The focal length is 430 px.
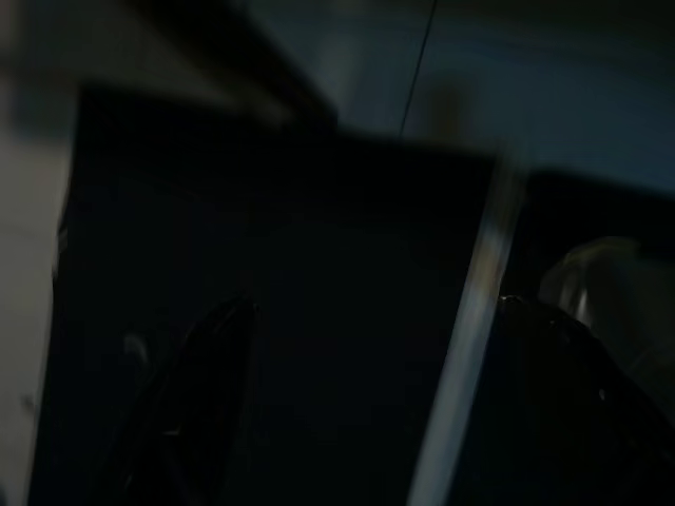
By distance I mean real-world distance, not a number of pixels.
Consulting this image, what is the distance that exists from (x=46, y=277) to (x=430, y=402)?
90.8cm

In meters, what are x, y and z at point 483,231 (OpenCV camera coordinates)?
(0.249, -0.037, 0.763)

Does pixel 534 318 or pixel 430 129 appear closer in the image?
pixel 534 318

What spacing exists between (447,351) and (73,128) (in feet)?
3.075

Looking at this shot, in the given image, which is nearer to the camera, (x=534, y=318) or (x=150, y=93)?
(x=534, y=318)

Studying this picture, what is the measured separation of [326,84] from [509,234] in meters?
0.449

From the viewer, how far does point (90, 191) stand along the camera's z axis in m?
0.948

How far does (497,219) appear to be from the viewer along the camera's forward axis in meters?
0.755

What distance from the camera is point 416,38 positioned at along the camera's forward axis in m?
0.790

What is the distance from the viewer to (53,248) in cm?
98.0

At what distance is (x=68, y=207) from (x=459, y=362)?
91.1cm

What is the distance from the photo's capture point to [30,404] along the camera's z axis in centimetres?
102.1

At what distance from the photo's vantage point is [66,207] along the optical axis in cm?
96.3

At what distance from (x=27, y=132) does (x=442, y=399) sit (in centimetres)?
108.0

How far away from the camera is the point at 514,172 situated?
745mm

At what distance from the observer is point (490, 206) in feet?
2.486

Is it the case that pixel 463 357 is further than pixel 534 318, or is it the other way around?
pixel 463 357

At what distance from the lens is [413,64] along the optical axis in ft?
2.597

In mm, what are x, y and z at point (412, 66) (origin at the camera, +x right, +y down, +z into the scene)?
(128, -344, 792)

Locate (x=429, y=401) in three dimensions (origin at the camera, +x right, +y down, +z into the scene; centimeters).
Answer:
(16.3, 28.3, 81.1)

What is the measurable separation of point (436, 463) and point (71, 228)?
934 millimetres
